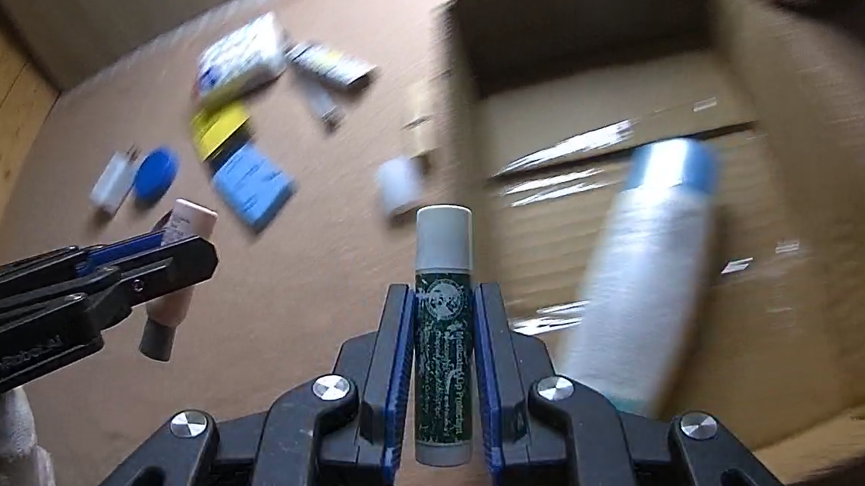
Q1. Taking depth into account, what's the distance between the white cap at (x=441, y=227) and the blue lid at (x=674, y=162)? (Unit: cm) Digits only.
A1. 12.8

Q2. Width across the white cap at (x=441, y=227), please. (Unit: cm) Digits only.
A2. 1.5

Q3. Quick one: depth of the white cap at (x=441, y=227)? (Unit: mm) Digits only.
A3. 124

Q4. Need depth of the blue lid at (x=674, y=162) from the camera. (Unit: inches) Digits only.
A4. 7.6

